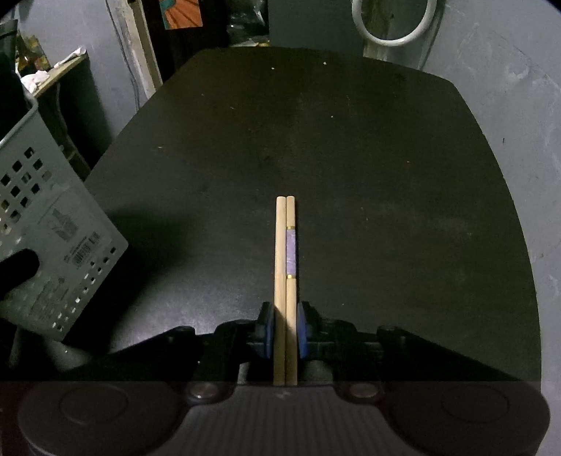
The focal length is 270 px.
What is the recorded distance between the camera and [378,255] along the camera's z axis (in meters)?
0.196

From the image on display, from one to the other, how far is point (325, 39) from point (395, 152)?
2.982 feet

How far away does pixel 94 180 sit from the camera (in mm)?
253

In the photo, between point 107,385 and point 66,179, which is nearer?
point 107,385

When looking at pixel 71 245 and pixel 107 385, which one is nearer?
pixel 107 385

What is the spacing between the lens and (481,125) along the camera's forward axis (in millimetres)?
301

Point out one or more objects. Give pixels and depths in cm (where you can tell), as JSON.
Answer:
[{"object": "white perforated basket", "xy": [49, 248]}, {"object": "dark table", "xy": [372, 156], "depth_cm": 25.5}]

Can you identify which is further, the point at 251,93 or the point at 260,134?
the point at 251,93

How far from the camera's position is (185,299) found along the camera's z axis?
0.180 meters

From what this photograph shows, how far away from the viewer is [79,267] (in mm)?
158

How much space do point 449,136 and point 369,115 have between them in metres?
0.109

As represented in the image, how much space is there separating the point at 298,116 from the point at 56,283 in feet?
0.941

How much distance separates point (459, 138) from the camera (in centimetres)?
28.3

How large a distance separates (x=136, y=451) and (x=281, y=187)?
0.714ft

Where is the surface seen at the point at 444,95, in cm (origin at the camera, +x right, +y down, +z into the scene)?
(26.5, -22.2, 34.7)

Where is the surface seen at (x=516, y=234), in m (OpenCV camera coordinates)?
(0.247, 0.001, 0.204)

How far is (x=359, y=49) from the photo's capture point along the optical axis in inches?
34.40

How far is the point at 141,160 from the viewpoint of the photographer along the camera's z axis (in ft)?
0.866
